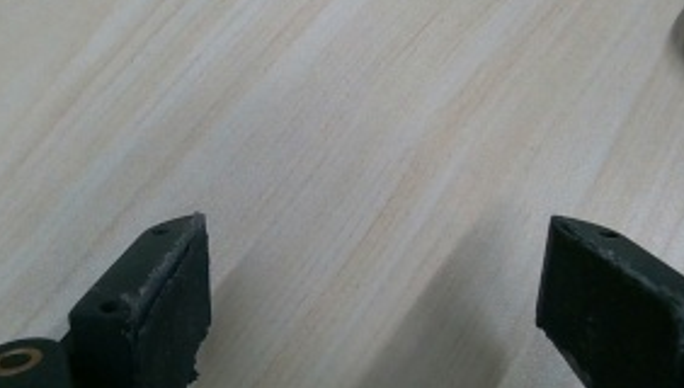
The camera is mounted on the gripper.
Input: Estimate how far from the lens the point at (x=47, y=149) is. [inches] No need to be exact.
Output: 5 inches
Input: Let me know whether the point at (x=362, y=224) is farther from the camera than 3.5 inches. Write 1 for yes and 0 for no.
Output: 1
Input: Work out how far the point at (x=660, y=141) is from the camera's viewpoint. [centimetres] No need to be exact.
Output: 14 centimetres
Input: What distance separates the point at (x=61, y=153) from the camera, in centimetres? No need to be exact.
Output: 12 centimetres
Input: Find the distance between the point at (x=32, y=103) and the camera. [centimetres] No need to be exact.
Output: 13 centimetres
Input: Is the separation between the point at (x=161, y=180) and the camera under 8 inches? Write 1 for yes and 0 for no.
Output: 1
